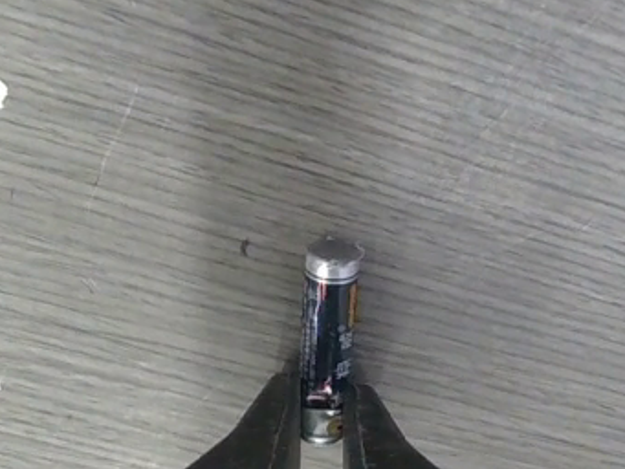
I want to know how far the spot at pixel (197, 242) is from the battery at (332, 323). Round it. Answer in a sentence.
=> Measured point to point, the spot at pixel (197, 242) and the battery at (332, 323) are 3 cm apart.
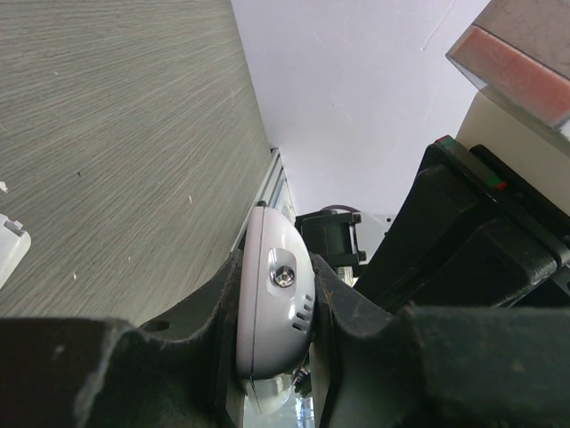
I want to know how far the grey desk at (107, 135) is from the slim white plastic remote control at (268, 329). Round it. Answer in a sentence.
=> Measured point to point, the grey desk at (107, 135) and the slim white plastic remote control at (268, 329) are 22 cm apart.
